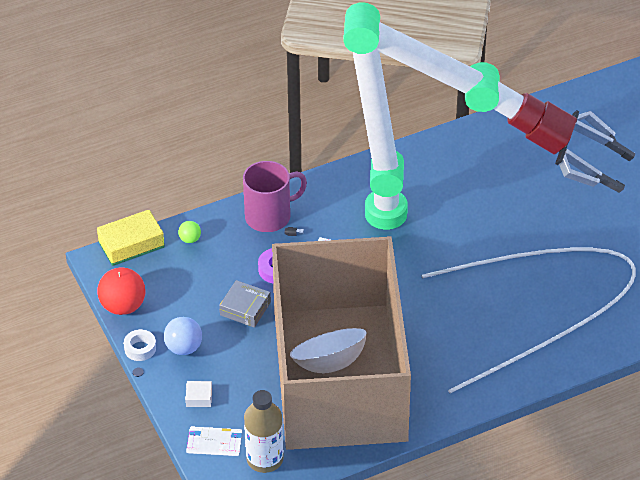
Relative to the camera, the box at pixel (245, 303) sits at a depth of 3.5m.
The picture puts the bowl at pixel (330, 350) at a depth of 3.4m.
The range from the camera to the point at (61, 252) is 4.6m.
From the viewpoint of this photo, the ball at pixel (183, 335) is 3.4m away.
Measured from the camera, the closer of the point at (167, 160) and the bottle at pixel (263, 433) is the bottle at pixel (263, 433).
